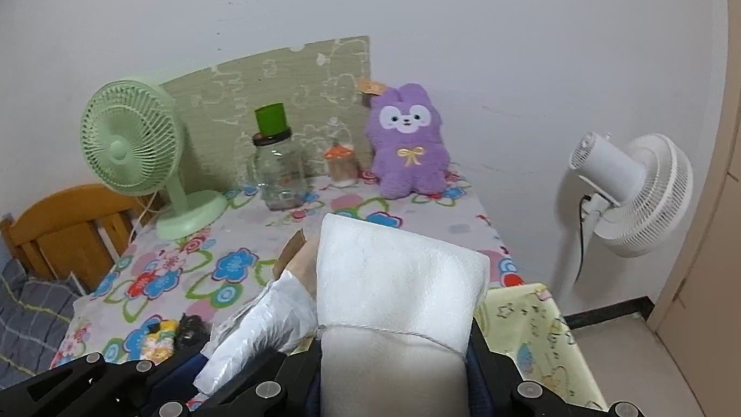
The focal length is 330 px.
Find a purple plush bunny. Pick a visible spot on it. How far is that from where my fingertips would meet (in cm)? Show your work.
Where the fingertips would meet: pixel (400, 334), depth ~ 12.9 cm
Purple plush bunny: pixel (411, 156), depth ~ 54.9 cm
Forward = object depth - fingertip depth = 54.9 - 12.9 = 42.0 cm
Right of the fingertips ~ 2.1 cm
Down from the fingertips ~ -18.2 cm
Distance = sqrt(forward**2 + right**2 + down**2) = sqrt(42.0**2 + 2.1**2 + (-18.2)**2) = 45.8 cm
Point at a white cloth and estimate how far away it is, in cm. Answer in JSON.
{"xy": [393, 392], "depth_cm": 8.6}
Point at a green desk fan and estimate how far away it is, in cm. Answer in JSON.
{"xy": [132, 136], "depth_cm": 37.8}
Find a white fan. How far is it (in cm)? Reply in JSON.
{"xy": [642, 186], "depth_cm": 53.2}
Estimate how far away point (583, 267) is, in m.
0.94
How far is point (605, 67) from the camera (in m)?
0.59
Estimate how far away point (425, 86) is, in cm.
61.0
